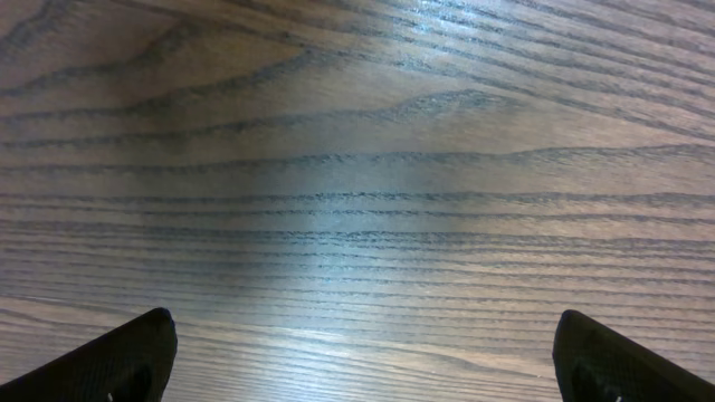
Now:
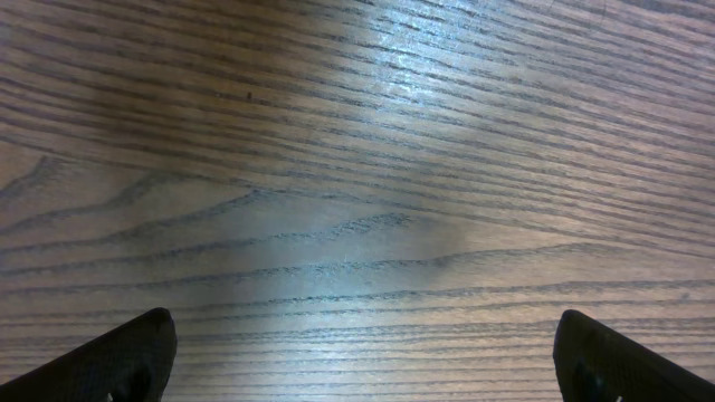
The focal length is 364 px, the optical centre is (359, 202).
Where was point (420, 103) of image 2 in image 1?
out of view
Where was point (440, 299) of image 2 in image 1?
[510, 205]
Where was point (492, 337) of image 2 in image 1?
[559, 254]
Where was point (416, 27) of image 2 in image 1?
out of view
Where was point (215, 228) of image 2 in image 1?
[258, 100]
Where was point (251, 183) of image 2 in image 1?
[305, 41]
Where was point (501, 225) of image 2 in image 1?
[599, 114]
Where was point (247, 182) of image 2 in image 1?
[300, 39]
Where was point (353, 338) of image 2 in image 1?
[406, 245]
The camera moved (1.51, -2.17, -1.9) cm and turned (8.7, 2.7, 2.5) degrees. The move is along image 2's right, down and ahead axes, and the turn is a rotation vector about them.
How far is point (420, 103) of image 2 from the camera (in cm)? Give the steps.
Match in image 1: out of view, so can't triangulate
Depth ≈ 11.7 cm
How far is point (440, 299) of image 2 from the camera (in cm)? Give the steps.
Match in image 1: (510, 205)
Lens distortion: small
Corrected for the turn = (510, 205) rotated by (-8.7, -2.7, -2.5) degrees = (493, 254)
Disparity in x = 493 - 440 = 53 px
Pixels from centre = 493 - 359 = 134 px
Depth = (focal length * move right - pixels from centre * move ahead) / disparity = (364 * 1.51 - 134 * (-1.9)) / 53 = (549.64 - (-254.6)) / 53 = 804.24 / 53 = 15.2 cm
